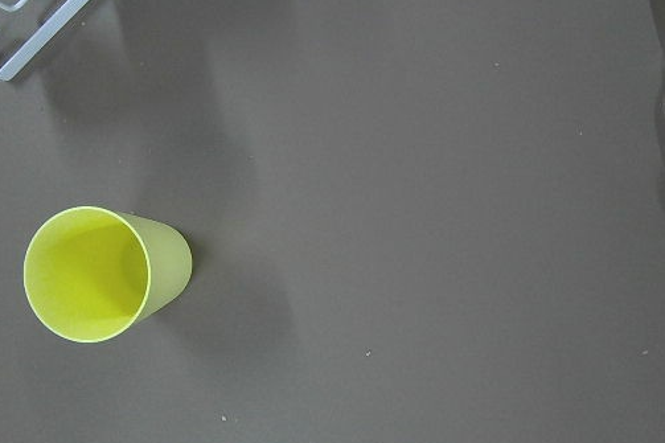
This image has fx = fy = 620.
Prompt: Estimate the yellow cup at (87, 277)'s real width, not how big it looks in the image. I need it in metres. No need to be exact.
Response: 0.09 m

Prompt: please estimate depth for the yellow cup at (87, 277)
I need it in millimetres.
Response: 372 mm

